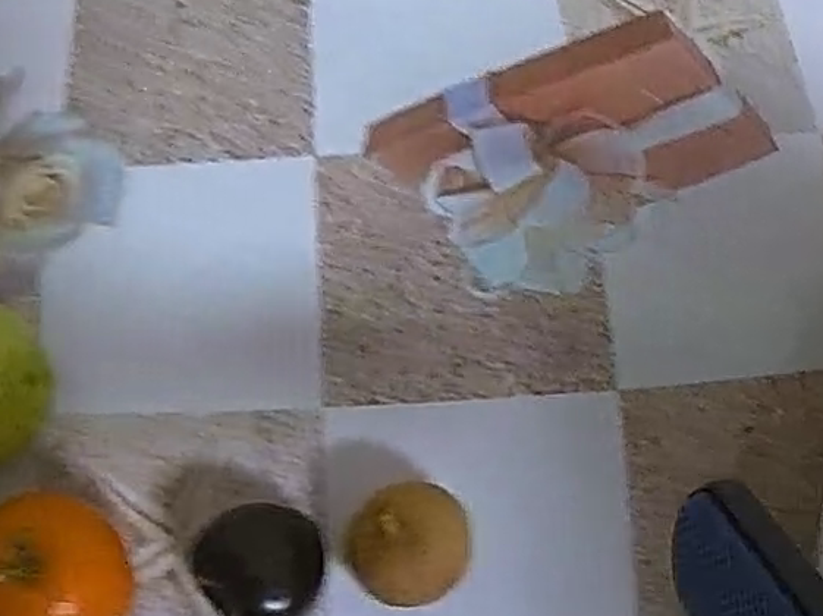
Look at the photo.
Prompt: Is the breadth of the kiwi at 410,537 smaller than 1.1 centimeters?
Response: No.

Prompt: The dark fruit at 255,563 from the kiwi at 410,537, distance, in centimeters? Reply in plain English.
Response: The direct distance between the dark fruit at 255,563 and the kiwi at 410,537 works out to 3.0 centimeters.

